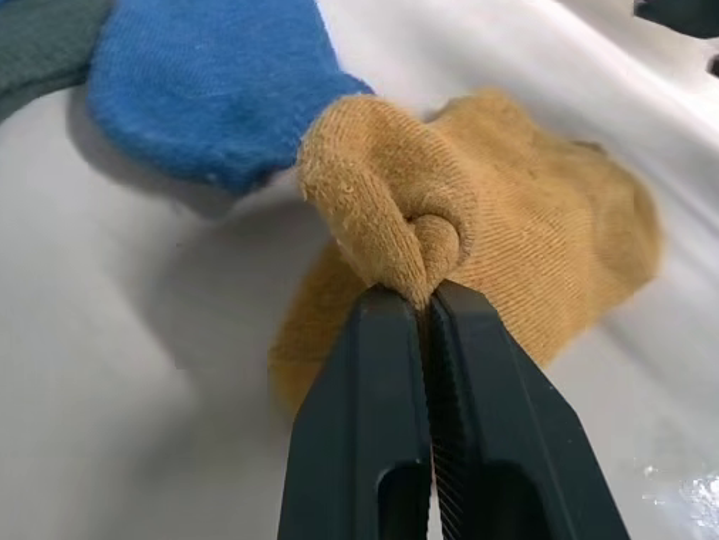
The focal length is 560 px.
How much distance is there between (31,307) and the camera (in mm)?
122

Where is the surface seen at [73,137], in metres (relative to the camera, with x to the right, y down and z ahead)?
(-0.080, -0.037, 0.154)

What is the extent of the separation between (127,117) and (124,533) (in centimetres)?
10.7

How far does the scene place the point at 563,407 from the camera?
6.7 centimetres

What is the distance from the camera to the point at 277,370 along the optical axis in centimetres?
12.5

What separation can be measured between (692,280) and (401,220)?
0.552 feet

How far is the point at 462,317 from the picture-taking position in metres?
0.078

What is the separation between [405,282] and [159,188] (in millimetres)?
92

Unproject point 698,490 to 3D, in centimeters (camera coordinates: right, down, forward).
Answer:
(9.3, 6.0, 15.2)

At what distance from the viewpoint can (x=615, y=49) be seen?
33.8 centimetres

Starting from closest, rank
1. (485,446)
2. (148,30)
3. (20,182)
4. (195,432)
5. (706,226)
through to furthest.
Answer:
(485,446) < (195,432) < (20,182) < (148,30) < (706,226)

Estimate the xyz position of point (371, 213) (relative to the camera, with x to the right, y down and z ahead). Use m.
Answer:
(0.002, -0.009, 0.092)

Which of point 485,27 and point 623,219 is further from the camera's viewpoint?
point 485,27

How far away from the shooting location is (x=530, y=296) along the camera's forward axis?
0.487ft

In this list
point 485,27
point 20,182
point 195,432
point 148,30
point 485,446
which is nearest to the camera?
point 485,446

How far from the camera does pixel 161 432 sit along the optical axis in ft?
0.375

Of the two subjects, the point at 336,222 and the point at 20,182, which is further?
the point at 20,182

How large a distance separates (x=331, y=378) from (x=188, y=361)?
0.065 m

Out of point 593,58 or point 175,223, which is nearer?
point 175,223

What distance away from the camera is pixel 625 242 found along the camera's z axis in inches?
7.67

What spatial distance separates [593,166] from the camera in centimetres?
21.2

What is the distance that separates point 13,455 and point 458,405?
0.086 metres

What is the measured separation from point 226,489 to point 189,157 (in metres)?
0.088
